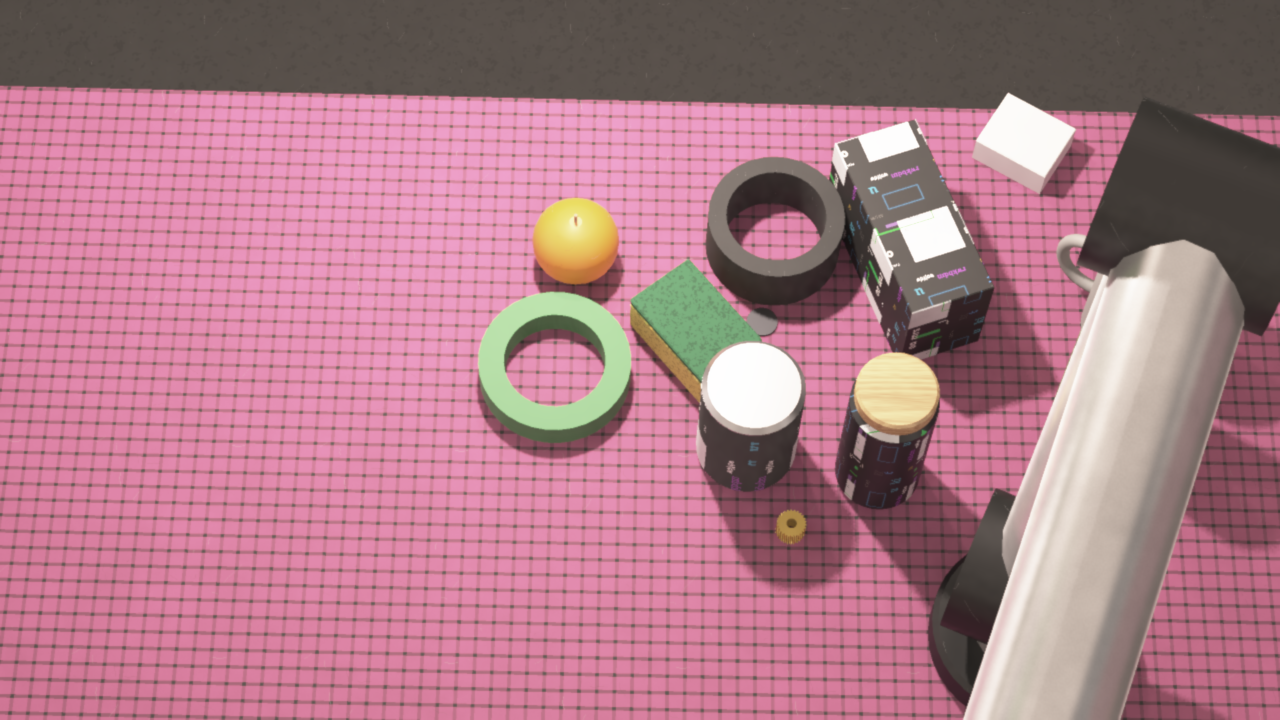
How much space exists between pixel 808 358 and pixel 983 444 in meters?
0.147

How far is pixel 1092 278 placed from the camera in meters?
2.009

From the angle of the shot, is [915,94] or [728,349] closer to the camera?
[728,349]

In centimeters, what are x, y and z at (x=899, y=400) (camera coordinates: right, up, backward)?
(17.9, -2.8, -179.9)

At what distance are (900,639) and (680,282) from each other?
0.313m

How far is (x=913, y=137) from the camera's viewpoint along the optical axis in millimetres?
1956

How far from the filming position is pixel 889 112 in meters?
2.070

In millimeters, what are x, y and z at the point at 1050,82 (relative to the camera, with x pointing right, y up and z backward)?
(462, 312, -2938)

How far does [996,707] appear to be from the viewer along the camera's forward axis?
136.6 centimetres

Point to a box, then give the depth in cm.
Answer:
(1023,143), 202.9 cm

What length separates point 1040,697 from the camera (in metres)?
1.357

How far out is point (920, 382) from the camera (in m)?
1.805

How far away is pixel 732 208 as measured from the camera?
2006 mm

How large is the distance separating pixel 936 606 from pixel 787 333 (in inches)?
10.00

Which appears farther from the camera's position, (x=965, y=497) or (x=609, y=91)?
(x=609, y=91)

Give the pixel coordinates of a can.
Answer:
(750,415)

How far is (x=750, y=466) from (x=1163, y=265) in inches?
20.45

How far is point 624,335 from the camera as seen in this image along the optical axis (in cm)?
195.3
